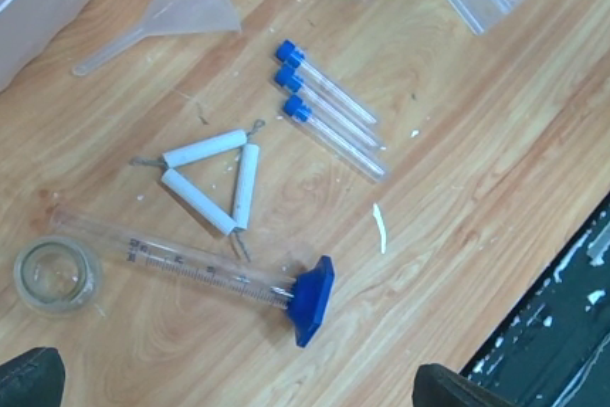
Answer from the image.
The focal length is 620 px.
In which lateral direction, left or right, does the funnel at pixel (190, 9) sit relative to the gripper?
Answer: Left
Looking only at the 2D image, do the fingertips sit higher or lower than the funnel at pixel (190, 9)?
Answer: Lower
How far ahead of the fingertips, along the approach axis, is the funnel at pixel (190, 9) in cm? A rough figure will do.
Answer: About 30 cm
